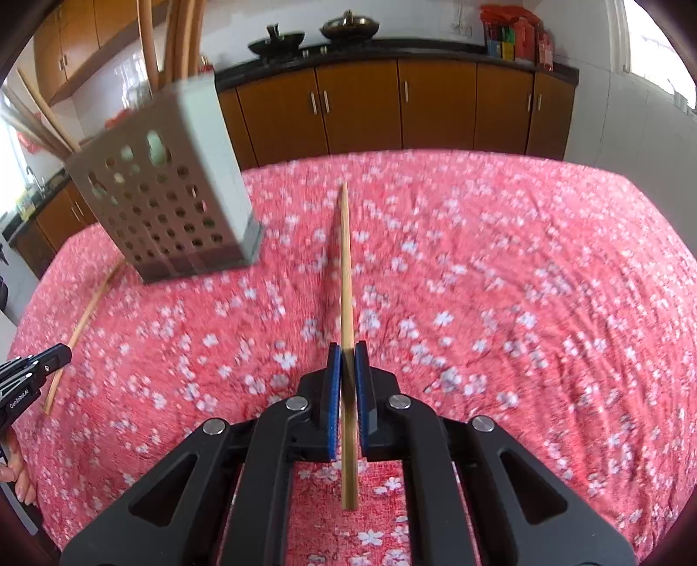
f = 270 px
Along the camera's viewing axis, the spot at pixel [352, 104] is 109.9 cm out.
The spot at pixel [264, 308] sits 17.4 cm from the camera.
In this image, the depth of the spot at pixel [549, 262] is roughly 17.2 cm.
